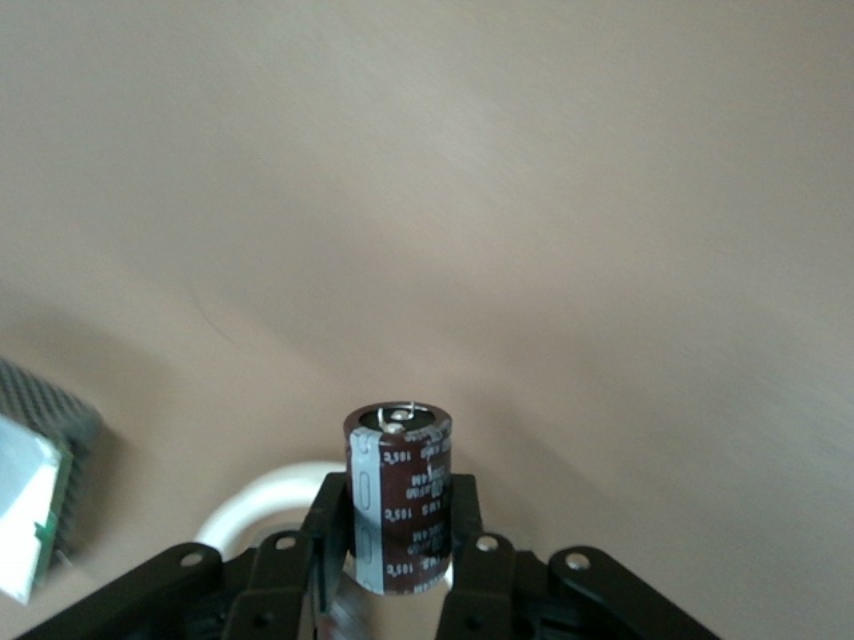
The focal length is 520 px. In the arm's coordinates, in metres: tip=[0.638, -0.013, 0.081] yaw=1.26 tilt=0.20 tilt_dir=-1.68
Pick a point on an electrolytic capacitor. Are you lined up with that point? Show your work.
Electrolytic capacitor: pixel (398, 494)
Spot straight below the gripper: (398, 521)
Offset right in the picture ≈ 0.008 m
Offset up in the picture ≈ 0.022 m
Picture right, in the arm's axes = (cos(yaw), sin(yaw)) = (cos(1.26), sin(1.26)) = (0.306, 0.952)
Picture up, in the arm's axes = (-sin(yaw), cos(yaw)) = (-0.952, 0.306)
Move = offset right × picture right + offset up × picture up = 0.008 × (0.306, 0.952) + 0.022 × (-0.952, 0.306) = (-0.018, 0.014) m
Goal = tip + move = (0.638, -0.013) + (-0.018, 0.014) = (0.620, 0.001) m
Length of the move = √((-0.018)² + 0.014²) = 0.023 m
Lined up (within 0.02 m)? 0.023 ≥ 0.02, so no
